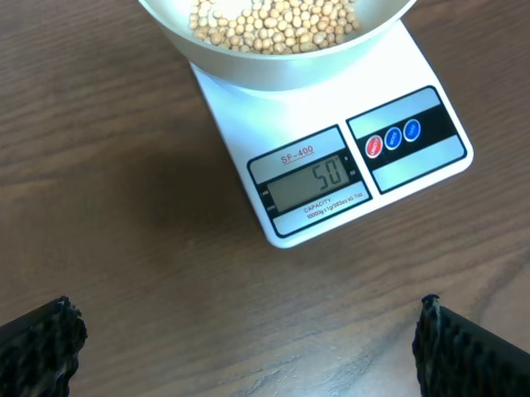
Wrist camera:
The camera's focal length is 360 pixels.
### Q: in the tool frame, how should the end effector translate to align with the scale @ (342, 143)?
right: 0.06 m and up: 0.00 m

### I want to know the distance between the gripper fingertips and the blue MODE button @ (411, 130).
0.20 m

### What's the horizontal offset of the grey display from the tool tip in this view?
right: 0.05 m

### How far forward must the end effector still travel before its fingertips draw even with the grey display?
0.15 m

